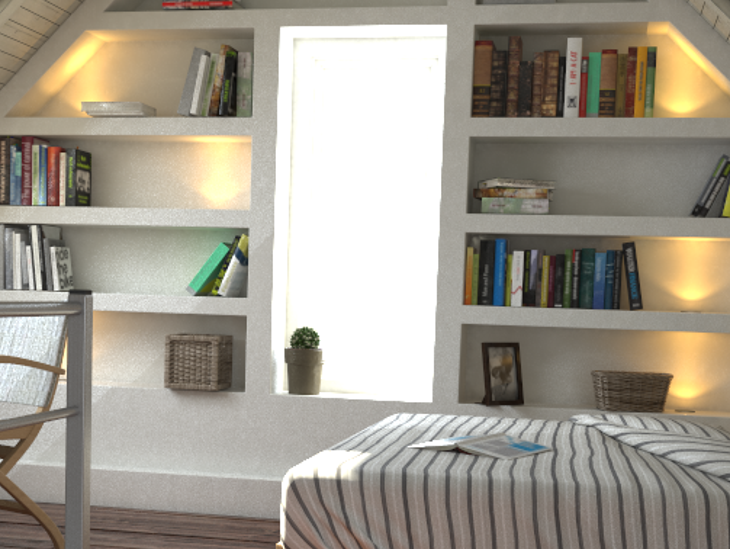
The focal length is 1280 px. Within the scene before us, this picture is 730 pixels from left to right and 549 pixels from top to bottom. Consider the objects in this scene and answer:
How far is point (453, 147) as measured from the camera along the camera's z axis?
457cm

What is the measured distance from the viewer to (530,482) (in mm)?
2676

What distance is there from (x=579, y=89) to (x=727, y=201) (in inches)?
25.0

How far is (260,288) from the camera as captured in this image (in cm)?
470

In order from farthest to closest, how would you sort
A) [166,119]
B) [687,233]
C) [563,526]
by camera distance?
[166,119] > [687,233] > [563,526]

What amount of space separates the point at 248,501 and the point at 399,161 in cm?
142

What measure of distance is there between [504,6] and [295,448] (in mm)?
1720

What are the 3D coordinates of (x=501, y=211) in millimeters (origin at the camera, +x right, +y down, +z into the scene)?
(477, -216, 4556)

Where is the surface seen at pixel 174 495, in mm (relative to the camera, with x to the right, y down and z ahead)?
(-706, 821, 4665)

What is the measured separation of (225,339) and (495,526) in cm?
229

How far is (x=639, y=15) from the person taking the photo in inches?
176

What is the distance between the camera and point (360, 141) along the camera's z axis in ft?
16.4

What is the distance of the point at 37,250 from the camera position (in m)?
4.88

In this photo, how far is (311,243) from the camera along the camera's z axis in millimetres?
4959

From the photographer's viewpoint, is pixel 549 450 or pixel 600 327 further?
pixel 600 327

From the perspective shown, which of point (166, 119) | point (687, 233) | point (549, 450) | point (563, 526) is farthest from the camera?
point (166, 119)

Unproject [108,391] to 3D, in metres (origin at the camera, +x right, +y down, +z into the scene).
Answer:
(-0.98, 0.44, 4.80)

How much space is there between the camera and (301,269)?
4.89 metres

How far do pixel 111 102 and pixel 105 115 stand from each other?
70 millimetres

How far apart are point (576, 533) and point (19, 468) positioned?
110 inches

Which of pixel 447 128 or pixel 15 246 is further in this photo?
pixel 15 246

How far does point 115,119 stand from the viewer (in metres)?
4.81

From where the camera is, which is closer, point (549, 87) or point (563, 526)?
point (563, 526)
